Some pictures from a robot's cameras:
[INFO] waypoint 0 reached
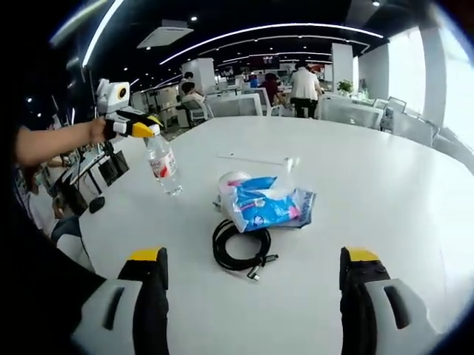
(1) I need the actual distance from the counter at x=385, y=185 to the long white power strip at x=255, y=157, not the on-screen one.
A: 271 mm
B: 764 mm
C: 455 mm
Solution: C
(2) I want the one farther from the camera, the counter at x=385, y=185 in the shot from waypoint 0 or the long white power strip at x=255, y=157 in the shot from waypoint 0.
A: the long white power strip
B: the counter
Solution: A
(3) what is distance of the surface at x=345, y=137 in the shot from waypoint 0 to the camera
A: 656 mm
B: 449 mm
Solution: A
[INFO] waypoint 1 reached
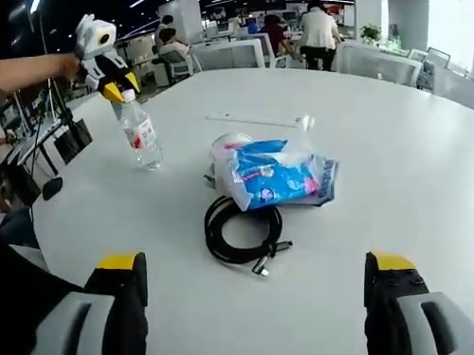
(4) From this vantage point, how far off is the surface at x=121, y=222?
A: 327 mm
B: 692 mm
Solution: A
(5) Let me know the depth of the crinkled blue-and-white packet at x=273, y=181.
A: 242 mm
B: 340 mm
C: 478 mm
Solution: A
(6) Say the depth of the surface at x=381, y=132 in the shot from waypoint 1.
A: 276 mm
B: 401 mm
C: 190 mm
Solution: B
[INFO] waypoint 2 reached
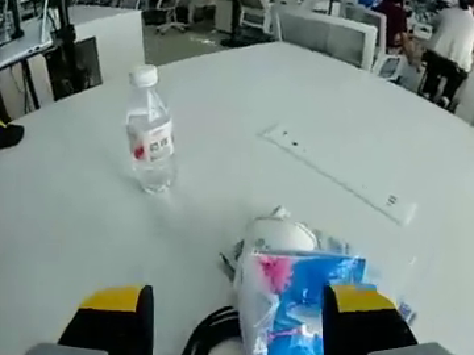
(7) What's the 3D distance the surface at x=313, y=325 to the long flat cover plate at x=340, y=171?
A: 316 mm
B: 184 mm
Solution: A
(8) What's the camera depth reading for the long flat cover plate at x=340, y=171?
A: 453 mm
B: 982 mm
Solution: A
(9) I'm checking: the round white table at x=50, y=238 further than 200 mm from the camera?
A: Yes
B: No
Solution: A
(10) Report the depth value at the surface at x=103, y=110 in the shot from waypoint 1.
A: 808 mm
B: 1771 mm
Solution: B
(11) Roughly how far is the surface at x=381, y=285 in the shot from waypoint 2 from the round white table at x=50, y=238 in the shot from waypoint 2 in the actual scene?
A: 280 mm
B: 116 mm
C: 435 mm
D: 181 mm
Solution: C
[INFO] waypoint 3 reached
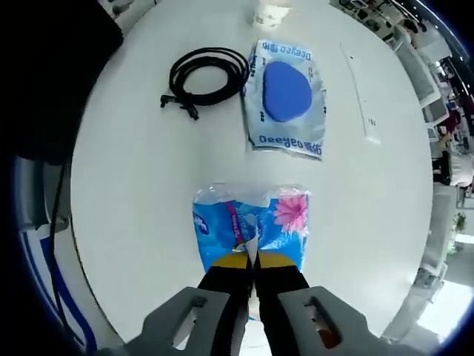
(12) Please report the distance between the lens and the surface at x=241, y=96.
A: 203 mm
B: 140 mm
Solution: A
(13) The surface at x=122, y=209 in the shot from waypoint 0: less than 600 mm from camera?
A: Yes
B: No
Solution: A
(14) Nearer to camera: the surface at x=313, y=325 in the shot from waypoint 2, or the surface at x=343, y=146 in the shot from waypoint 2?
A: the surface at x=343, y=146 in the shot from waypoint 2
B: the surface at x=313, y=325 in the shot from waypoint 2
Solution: B
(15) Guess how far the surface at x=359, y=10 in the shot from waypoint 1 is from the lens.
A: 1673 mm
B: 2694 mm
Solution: B
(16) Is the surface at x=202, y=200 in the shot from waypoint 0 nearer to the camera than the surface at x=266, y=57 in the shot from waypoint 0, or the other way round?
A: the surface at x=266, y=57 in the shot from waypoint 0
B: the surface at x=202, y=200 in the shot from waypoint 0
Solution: B
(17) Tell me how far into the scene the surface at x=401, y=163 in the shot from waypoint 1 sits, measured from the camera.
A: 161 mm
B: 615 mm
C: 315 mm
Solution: C
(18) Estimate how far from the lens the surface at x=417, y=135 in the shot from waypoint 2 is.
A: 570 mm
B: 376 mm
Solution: A
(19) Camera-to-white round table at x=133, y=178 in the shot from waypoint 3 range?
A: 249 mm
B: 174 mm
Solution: B
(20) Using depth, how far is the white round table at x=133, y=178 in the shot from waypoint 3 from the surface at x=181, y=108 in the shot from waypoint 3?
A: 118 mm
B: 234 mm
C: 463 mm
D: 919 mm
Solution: A
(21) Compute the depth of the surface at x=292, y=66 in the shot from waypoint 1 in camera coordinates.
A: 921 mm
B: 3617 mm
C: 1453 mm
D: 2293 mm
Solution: D
